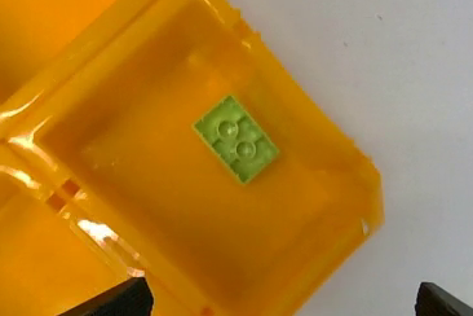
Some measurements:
left or right from the gripper to the green brick at 229,131 = left
the green brick at 229,131 distance from viewpoint (inches) = 12
fingertip-to-orange-yellow plastic tray at 97,128 distance (inches) = 8
